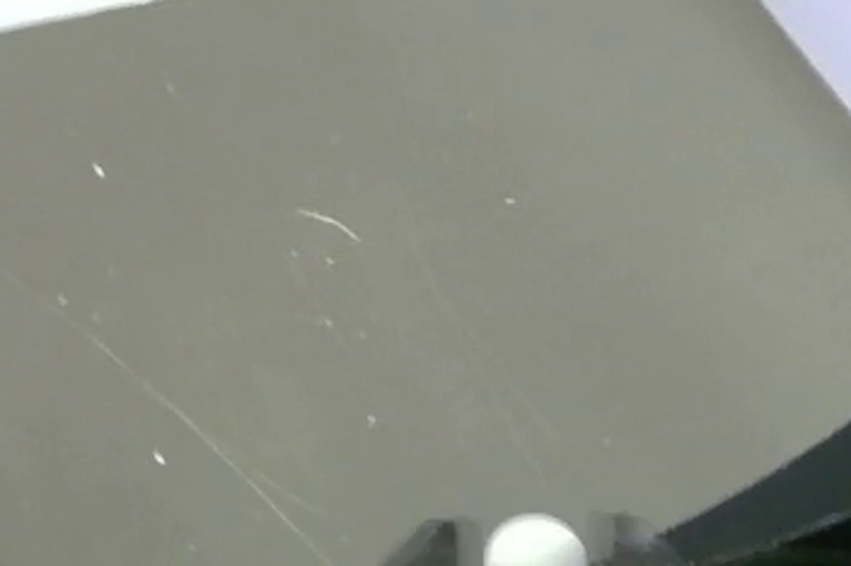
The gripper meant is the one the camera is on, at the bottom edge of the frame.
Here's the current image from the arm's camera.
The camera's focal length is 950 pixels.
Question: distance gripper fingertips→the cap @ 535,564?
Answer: 1.3 centimetres.

